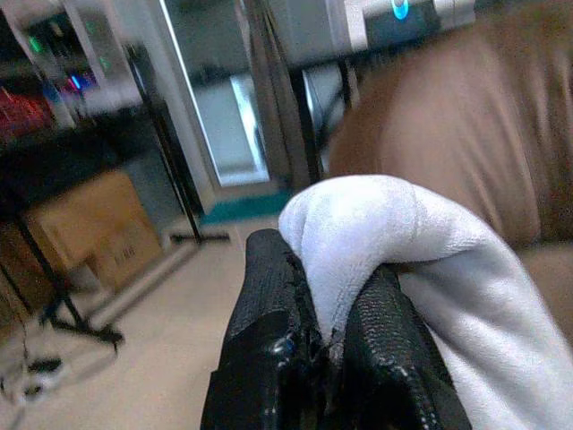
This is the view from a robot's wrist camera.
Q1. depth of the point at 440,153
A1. 18.5 in or so.

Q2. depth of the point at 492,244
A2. 3.4 in or so.

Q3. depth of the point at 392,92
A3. 19.1 in or so.

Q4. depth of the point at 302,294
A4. 2.5 in or so.

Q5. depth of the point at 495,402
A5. 3.4 in or so.

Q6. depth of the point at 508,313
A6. 3.4 in or so.

